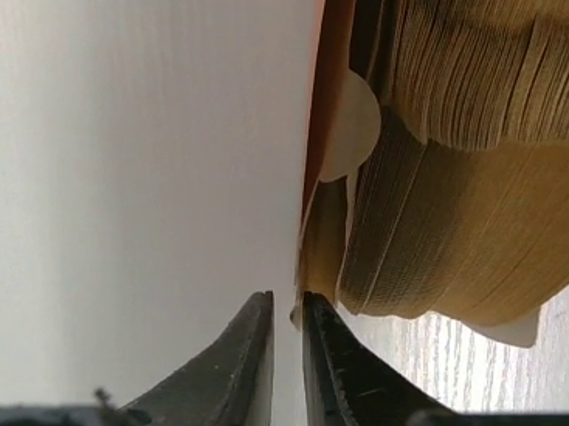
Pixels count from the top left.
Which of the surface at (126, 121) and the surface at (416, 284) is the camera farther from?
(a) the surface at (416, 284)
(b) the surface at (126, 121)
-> b
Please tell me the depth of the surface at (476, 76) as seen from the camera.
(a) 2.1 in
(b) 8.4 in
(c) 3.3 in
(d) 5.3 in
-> c
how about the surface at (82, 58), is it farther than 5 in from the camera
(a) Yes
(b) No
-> a
